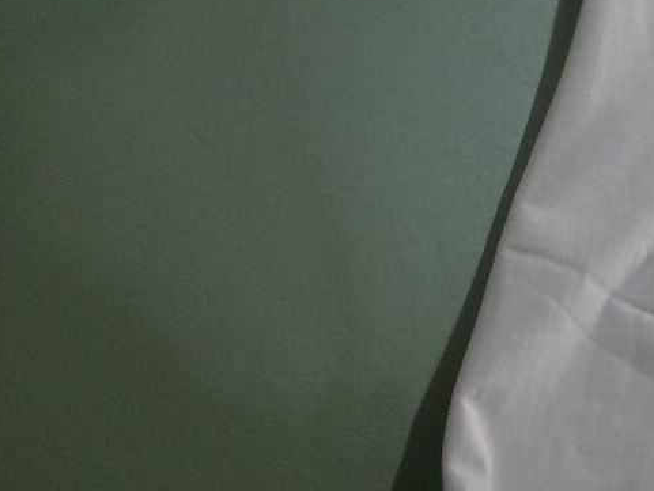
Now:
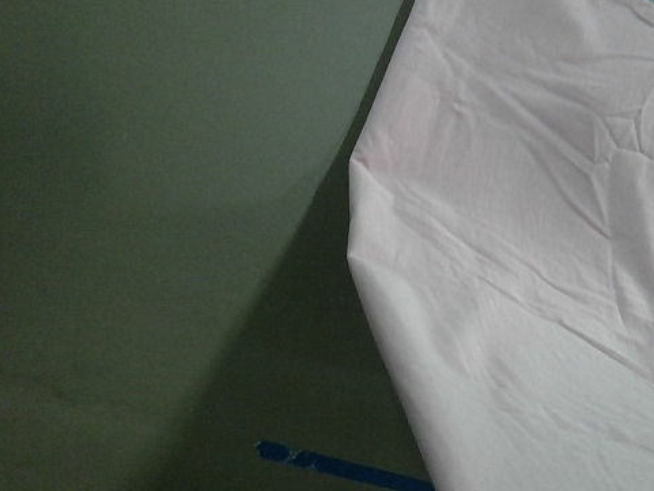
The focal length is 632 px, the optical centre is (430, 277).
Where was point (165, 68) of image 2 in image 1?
[109, 9]
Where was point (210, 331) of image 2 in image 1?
out of view
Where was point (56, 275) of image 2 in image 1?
out of view
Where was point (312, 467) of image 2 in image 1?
out of view
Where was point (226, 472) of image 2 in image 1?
out of view
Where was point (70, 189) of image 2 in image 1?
out of view
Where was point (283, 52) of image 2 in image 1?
[364, 6]
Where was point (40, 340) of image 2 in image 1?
out of view
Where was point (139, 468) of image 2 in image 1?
out of view
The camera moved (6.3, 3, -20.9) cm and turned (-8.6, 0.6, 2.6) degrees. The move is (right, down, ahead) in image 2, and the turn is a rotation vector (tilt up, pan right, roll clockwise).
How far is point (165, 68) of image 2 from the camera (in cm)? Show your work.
Match in image 1: (109, 9)
Lens distortion: small
Without the rotation = (109, 9) rotated by (8.6, -0.6, -2.6) degrees = (60, -97)
Disparity in y = -97 - 68 = -165 px
Pixels from centre = -97 - 277 = -374 px
Depth = (focal length × move down - pixels from centre × move ahead) / disparity = (632 × 3 - (-374) × (-20.9)) / (-165) = (1896 - 7816.6) / (-165) = -5920.6 / (-165) = 35.9 cm
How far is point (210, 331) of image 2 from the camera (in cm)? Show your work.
Match in image 1: out of view, so can't triangulate
Depth ≈ 36.1 cm
